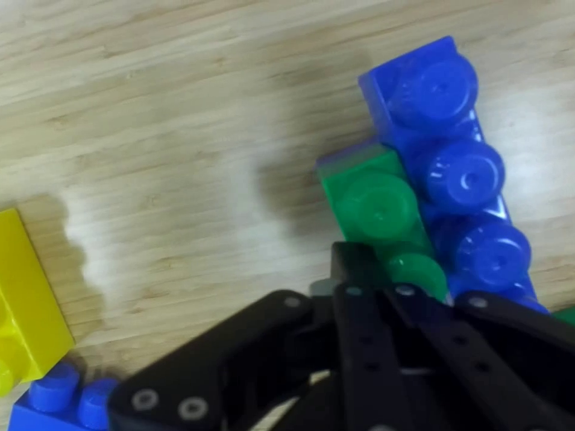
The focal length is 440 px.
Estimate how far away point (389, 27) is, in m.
0.228
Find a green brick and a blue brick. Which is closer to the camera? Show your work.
Green brick: pixel (371, 198), depth ≈ 16.2 cm
Blue brick: pixel (58, 408), depth ≈ 27.1 cm
Comparison: 16.2 < 27.1
Closer: green brick
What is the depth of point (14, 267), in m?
0.254
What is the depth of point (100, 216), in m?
0.263
